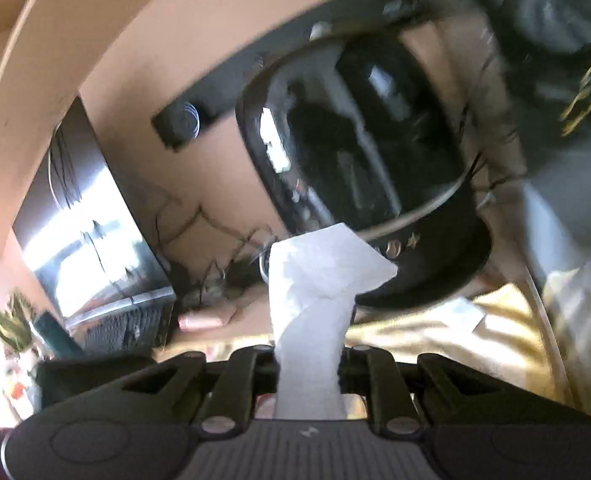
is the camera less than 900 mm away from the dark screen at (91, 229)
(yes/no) yes
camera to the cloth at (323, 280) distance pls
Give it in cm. Roughly 11.7 cm from the viewpoint.
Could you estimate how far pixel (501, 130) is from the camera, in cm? That's 28.7 cm.
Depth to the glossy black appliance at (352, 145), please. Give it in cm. Close to 24.0 cm.
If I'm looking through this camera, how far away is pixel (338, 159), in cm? Around 24.8 cm.
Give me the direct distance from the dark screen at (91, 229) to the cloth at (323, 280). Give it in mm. About 575 mm.
